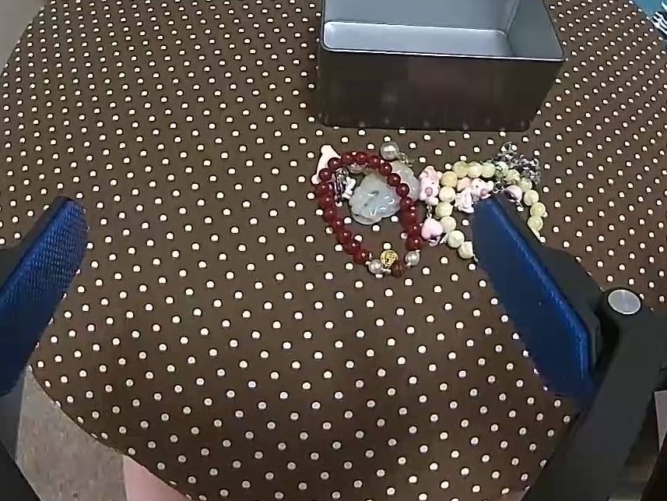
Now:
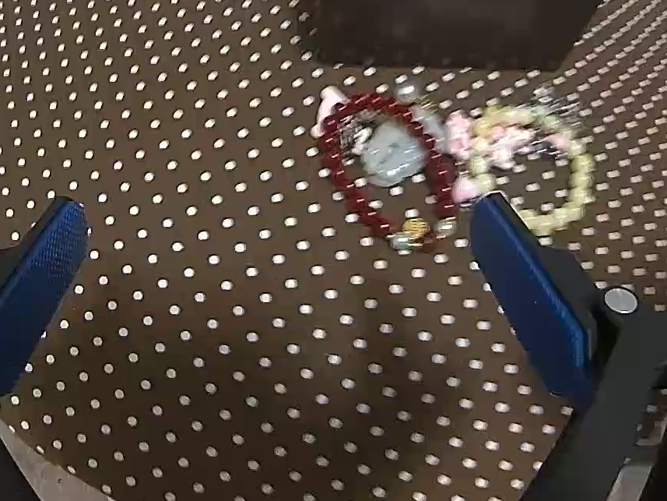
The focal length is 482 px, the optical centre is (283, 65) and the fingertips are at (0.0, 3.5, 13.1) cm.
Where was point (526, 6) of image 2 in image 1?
[496, 80]
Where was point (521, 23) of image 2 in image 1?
[492, 94]
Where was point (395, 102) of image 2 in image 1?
[380, 157]
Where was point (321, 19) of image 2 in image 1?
[322, 90]
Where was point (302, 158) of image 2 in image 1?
[302, 200]
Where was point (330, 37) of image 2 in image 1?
[330, 105]
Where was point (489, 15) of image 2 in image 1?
[465, 87]
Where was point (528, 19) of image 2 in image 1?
[499, 90]
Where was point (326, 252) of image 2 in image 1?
[317, 273]
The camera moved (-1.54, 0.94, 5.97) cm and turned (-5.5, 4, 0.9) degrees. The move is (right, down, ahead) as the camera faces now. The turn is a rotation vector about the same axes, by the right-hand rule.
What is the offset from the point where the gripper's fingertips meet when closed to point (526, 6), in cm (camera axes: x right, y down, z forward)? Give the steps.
Match in image 1: (496, 80)
Lens distortion: too large to triangulate
Estimated depth ≈ 20.4 cm
Right of the camera ≈ 11.4 cm
Down from the camera ≈ -2.8 cm
Offset = (right, down, depth) - fingertips = (11.4, -2.8, 20.4) - (0.0, 3.5, 13.1) = (11.4, -6.3, 7.3) cm
If I closed now, would that point be between the fingertips? no
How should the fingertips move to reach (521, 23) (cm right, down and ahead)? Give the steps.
Match in image 1: (492, 94)
Lens distortion: too large to triangulate
Estimated depth ≈ 21.3 cm
Right of the camera ≈ 11.5 cm
Down from the camera ≈ -2.0 cm
Offset = (right, down, depth) - fingertips = (11.5, -2.0, 21.3) - (0.0, 3.5, 13.1) = (11.5, -5.5, 8.2) cm
If I closed now, would that point be between the fingertips? no
